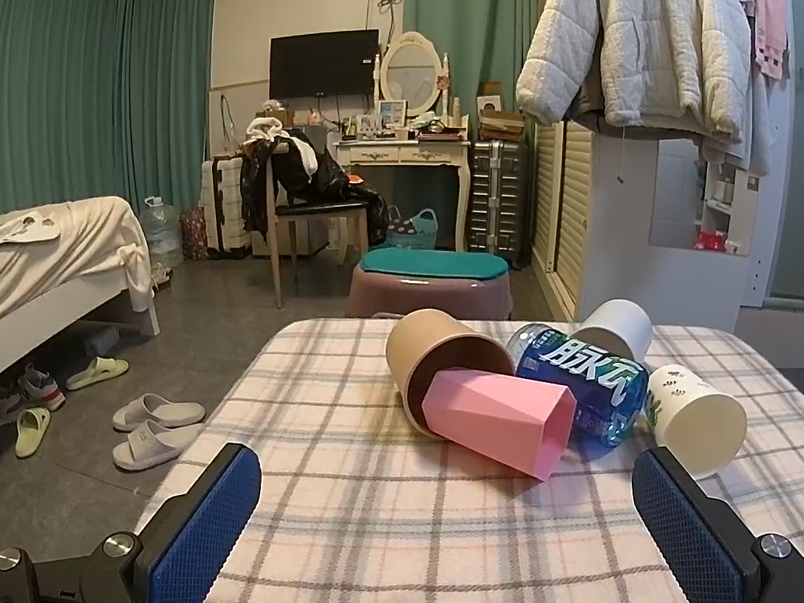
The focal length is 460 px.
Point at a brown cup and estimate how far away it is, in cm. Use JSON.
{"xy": [433, 354], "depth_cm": 34.0}
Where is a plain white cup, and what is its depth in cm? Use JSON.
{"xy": [618, 328], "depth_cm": 37.9}
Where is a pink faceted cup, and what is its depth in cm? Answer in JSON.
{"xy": [507, 417], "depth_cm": 28.6}
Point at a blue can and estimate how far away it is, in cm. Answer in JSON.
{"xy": [584, 391], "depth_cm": 31.8}
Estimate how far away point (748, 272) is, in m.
1.358
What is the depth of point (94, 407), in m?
1.147
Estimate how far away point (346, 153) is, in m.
2.382
